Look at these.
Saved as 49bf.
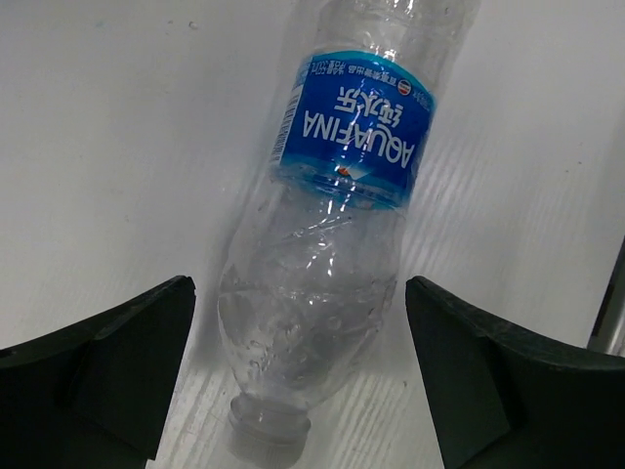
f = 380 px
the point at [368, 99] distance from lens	127 mm.
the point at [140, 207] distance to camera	179 mm.
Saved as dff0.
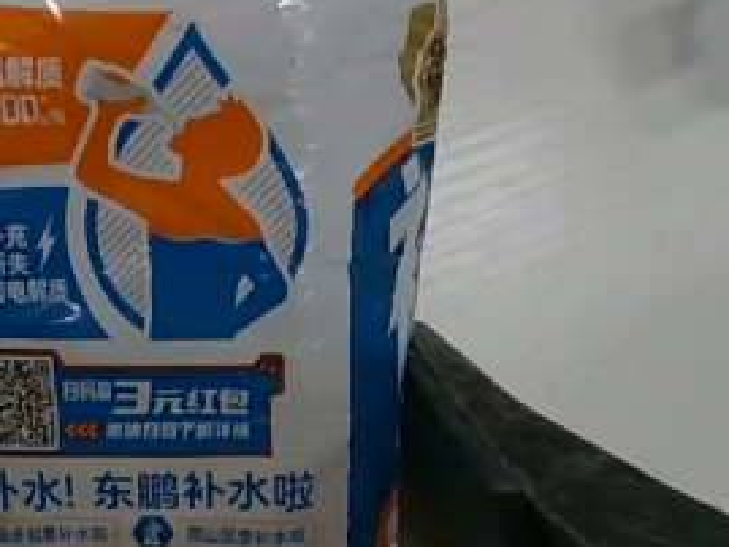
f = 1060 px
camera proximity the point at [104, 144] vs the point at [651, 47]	The point at [104, 144].
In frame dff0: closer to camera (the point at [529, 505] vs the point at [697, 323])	The point at [529, 505].
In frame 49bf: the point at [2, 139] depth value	179 mm.
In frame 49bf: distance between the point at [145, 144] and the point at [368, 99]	112 mm.
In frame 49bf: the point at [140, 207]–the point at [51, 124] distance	59 mm.
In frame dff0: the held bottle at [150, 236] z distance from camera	102 mm.
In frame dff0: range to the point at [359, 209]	107 mm.
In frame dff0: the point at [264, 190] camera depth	102 mm.
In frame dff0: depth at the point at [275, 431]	111 mm.
